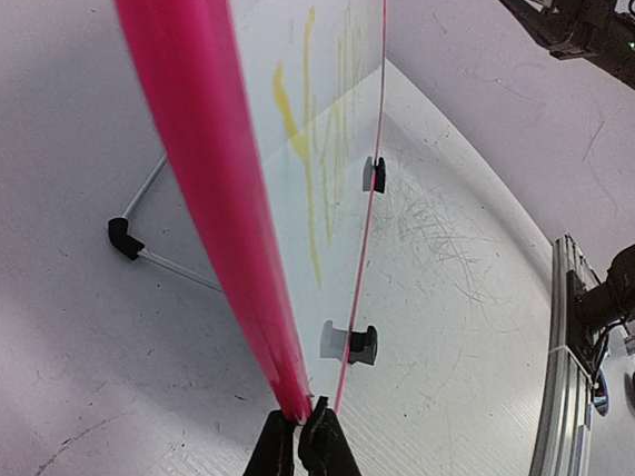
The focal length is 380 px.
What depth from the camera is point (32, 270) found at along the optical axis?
15.3 centimetres

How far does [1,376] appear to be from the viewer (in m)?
0.120

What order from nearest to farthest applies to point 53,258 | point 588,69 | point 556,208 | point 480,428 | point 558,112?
point 53,258 < point 480,428 < point 588,69 < point 558,112 < point 556,208

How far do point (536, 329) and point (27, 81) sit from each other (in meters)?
0.570

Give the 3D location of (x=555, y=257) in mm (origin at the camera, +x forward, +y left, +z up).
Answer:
(588, -427, -37)

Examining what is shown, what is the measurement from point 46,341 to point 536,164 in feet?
2.351

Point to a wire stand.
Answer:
[126,239]

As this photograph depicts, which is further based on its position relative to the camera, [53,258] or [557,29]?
[557,29]

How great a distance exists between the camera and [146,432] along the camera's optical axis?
0.486ft

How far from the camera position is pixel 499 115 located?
0.594 metres

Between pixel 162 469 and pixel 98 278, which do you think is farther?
pixel 98 278

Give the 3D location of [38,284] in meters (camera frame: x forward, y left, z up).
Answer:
(0.152, 0.138, -0.024)

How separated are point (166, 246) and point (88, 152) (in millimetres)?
82

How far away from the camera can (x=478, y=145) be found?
0.639m

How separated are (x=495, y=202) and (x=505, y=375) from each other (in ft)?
0.961

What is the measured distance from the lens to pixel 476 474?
9.42 inches

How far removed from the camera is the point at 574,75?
49.0 cm

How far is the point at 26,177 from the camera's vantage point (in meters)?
0.171
